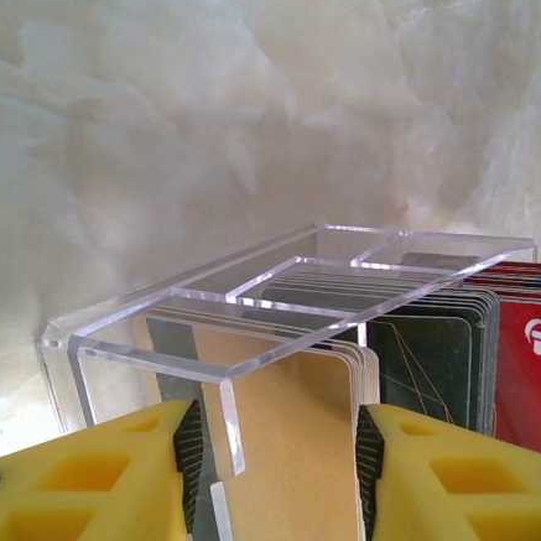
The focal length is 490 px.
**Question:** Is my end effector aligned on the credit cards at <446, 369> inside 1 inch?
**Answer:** no

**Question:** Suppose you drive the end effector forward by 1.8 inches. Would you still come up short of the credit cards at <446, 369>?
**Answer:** no

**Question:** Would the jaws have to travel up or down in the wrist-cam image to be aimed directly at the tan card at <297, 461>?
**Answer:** down

